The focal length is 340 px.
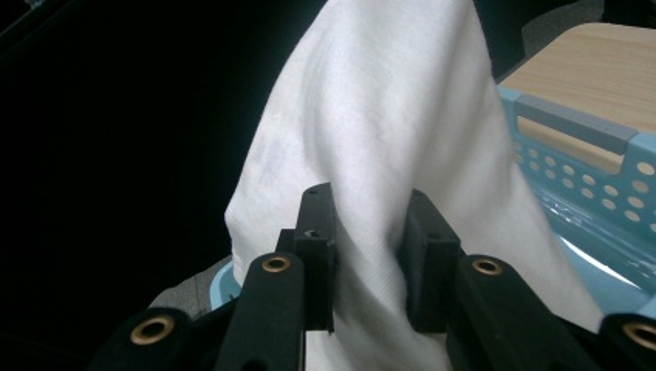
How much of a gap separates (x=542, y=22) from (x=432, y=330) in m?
1.70

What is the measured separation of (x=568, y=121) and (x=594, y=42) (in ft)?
0.73

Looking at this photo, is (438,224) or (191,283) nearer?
(438,224)

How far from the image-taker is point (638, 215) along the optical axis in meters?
0.22

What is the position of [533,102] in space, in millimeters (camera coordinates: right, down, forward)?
(153, -62, 249)

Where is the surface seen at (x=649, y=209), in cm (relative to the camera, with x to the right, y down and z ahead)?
(20.4, 1.5, 21.3)

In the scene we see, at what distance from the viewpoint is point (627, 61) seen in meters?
0.33

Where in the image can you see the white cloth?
[379, 155]

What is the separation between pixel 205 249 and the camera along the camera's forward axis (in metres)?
1.09

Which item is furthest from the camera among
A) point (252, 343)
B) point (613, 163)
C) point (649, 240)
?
point (613, 163)

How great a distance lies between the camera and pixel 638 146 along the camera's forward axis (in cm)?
19.5

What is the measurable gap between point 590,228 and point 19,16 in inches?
34.63

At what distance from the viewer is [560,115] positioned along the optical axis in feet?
0.76

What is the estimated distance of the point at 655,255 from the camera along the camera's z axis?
0.732 ft

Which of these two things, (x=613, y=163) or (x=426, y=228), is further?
(x=613, y=163)

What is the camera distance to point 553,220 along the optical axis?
0.27 m

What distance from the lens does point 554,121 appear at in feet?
0.78

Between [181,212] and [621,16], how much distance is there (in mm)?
1620
